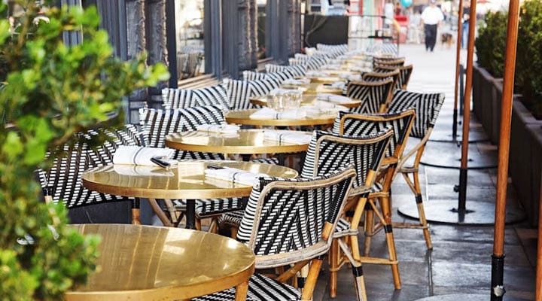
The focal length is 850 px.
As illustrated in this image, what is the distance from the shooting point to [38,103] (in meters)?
1.09

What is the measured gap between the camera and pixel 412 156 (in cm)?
888

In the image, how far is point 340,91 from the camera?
7734 mm

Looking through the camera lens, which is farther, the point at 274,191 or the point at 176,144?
the point at 176,144

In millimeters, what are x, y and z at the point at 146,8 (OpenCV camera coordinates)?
(-878, -1000, 6012)

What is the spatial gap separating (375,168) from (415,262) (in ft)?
4.02

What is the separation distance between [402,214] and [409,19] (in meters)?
31.1

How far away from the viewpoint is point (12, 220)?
1.05 meters

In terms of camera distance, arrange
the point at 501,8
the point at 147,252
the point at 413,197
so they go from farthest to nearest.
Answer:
the point at 501,8
the point at 413,197
the point at 147,252

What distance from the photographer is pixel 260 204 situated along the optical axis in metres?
2.57

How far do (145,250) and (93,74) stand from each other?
1203 millimetres

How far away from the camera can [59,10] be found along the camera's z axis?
115 centimetres

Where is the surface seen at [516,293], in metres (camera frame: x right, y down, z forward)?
(1.24, 0.72, 4.30)

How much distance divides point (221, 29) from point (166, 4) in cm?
235

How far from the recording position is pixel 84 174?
3357 mm

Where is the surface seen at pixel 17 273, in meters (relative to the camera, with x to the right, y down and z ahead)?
(-0.30, 0.15, 1.03)

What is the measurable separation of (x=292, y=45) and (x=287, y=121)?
346 inches

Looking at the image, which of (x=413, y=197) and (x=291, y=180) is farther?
(x=413, y=197)

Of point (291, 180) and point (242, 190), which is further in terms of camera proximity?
point (242, 190)

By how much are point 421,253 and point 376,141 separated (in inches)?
65.7

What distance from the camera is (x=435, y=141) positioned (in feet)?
32.2

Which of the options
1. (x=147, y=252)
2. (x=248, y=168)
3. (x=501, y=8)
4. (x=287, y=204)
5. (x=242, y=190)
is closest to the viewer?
(x=147, y=252)

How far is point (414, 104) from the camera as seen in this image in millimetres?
5637
